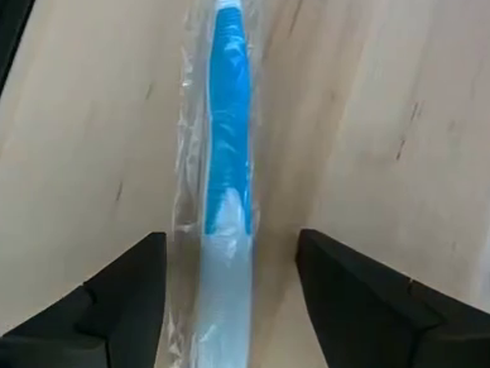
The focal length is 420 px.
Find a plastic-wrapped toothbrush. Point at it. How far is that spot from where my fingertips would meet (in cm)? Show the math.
Where the fingertips would meet: pixel (242, 252), depth ~ 10.9 cm
Plastic-wrapped toothbrush: pixel (225, 275), depth ~ 9.7 cm
Forward = object depth - fingertip depth = 9.7 - 10.9 = -1.2 cm
Right of the fingertips ~ -0.5 cm
Down from the fingertips ~ 0.3 cm
Total distance = sqrt(forward**2 + right**2 + down**2) = sqrt((-1.2)**2 + (-0.5)**2 + 0.3**2) = 1.3 cm
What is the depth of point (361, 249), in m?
0.10
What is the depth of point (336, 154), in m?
0.10
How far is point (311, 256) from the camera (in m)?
0.10
